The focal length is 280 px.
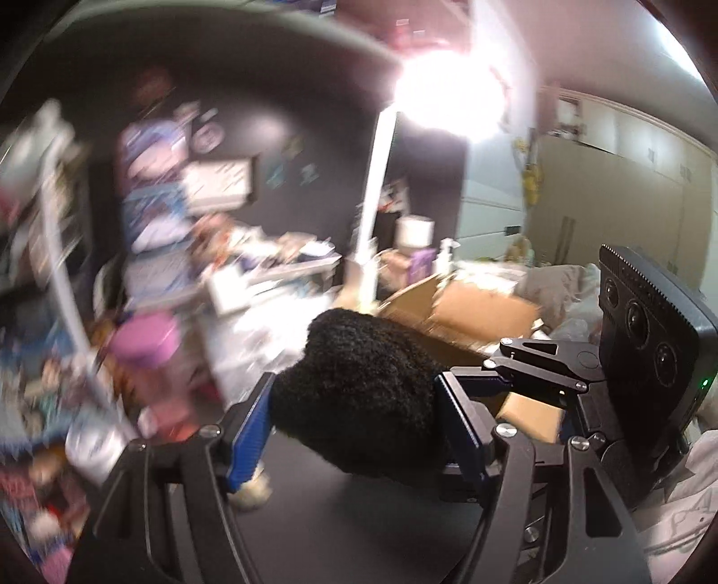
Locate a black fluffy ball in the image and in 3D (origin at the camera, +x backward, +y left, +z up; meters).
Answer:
[359, 395], at (-0.101, 0.000, -0.035)

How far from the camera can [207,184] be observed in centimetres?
43.3

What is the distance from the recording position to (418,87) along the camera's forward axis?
343 millimetres

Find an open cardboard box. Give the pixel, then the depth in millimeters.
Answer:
(466, 314), 371 millimeters

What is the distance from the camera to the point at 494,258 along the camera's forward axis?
1.303 m

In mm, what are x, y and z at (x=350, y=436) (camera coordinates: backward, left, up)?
(-95, 3, -50)

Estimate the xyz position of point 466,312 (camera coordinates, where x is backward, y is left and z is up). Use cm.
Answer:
(-37.3, -15.5, -1.3)

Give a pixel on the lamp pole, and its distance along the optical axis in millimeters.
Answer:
(373, 187), 491 millimeters

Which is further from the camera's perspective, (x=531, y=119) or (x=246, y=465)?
(x=531, y=119)

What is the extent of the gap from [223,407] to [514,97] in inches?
89.65

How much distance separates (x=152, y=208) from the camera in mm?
258

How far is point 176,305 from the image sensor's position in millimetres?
313

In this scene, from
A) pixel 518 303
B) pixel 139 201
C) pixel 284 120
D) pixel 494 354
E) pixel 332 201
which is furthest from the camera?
pixel 332 201

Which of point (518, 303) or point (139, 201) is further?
point (518, 303)

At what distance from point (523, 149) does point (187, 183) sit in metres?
2.239

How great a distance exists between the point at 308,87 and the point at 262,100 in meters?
0.116

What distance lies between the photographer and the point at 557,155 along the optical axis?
1.834 meters

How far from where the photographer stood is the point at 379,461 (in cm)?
9.8

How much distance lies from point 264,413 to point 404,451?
0.190ft

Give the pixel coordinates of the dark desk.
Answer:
[359, 529]

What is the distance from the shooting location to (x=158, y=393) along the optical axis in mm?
210
